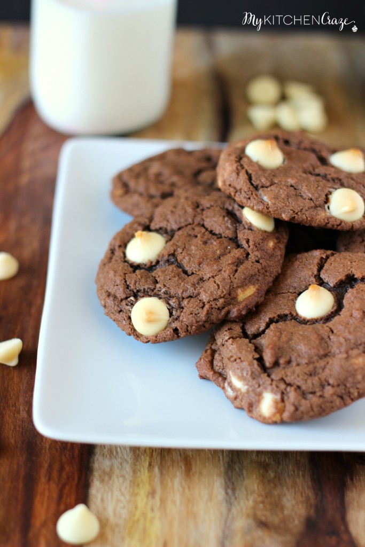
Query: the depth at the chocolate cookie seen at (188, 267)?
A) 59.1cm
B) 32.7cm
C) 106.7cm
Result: B
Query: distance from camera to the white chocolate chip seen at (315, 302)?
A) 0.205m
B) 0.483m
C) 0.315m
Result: C
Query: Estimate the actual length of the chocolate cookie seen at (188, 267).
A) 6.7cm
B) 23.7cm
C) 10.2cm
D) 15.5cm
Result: A
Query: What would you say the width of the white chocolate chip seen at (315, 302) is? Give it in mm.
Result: 13mm
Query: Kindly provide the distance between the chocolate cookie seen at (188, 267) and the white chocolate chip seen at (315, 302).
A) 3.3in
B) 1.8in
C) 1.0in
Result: B
